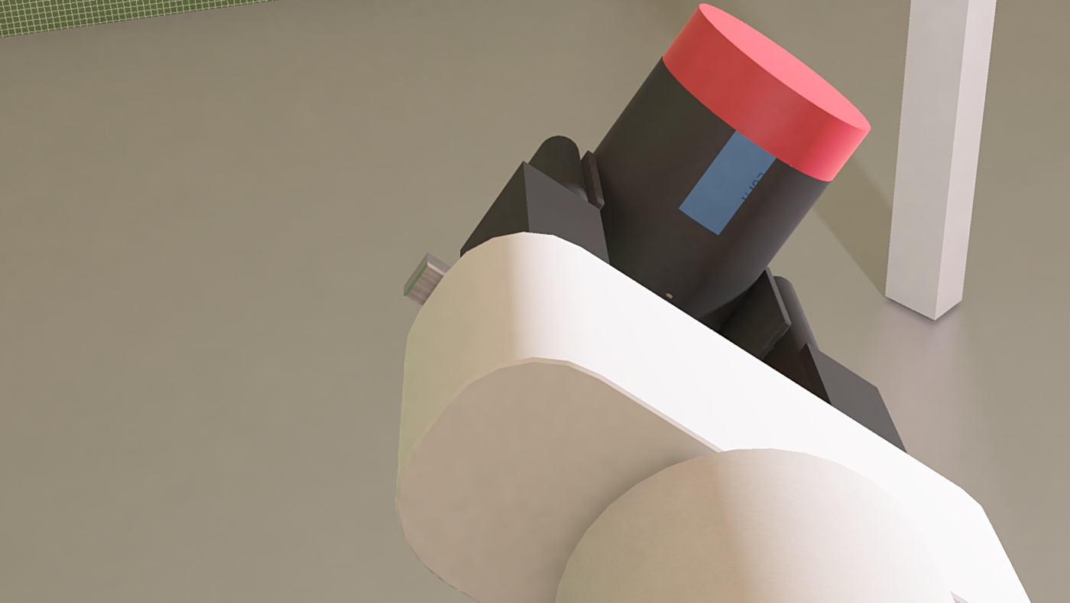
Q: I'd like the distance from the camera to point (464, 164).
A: Around 235.6 cm
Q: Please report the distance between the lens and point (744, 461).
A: Around 32.3 cm
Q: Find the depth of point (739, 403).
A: Around 35.8 cm
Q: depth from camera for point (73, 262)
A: Around 222.3 cm
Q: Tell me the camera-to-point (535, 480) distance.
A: Around 33.1 cm
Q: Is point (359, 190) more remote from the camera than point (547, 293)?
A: Yep
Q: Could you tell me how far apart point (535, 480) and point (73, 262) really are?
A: Around 195.7 cm
